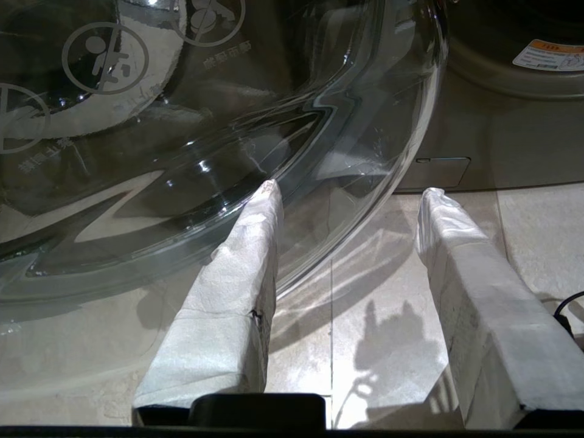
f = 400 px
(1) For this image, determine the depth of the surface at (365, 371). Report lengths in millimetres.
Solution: It's roughly 678 millimetres from the lens.
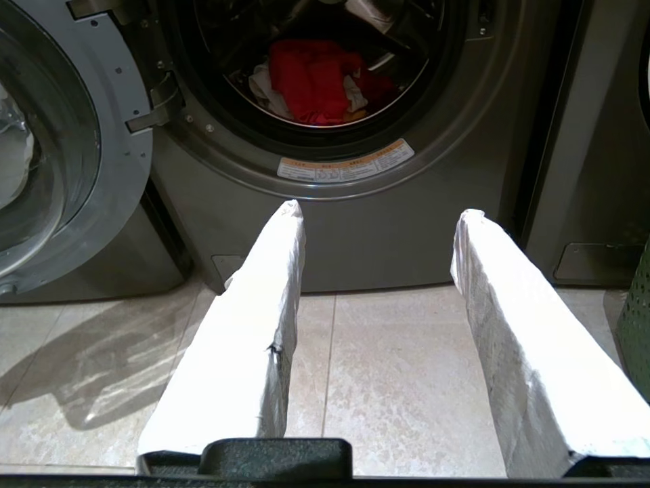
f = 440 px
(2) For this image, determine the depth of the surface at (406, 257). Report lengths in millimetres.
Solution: It's roughly 894 millimetres from the lens.
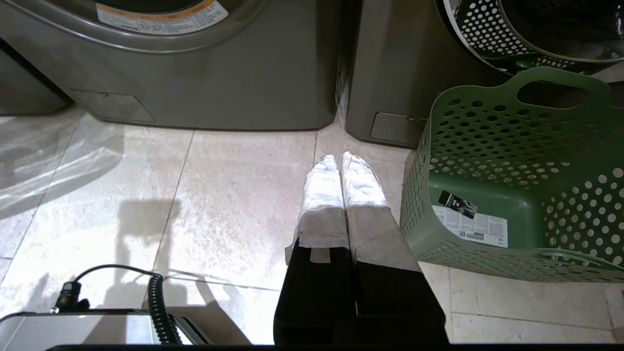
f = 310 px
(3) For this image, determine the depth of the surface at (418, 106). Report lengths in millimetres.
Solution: It's roughly 644 millimetres from the lens.
